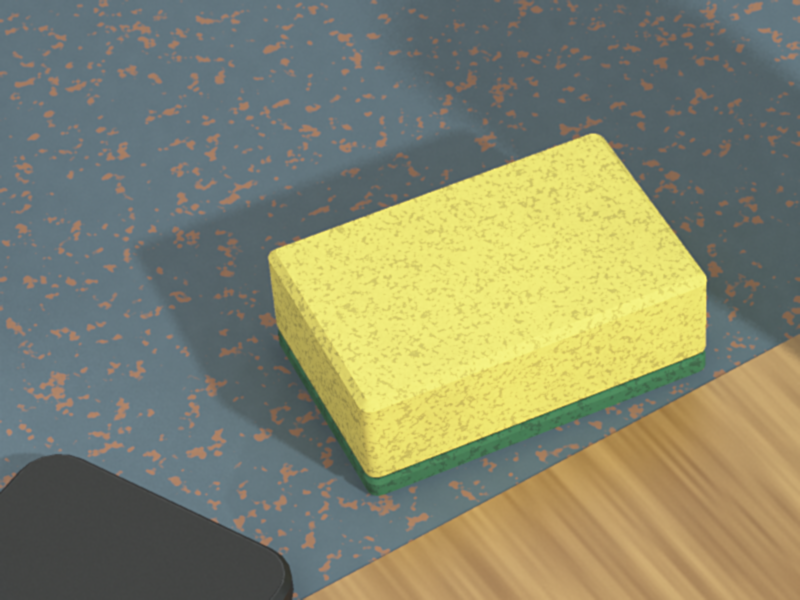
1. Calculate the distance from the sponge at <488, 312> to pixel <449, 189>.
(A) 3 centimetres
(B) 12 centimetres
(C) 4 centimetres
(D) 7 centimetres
C
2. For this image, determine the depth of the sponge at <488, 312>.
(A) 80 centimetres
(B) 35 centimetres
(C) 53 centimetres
A
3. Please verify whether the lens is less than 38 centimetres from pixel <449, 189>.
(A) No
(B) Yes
A
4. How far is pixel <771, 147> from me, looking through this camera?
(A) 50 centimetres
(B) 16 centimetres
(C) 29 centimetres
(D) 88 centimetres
D
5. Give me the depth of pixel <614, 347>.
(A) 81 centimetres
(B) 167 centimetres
A
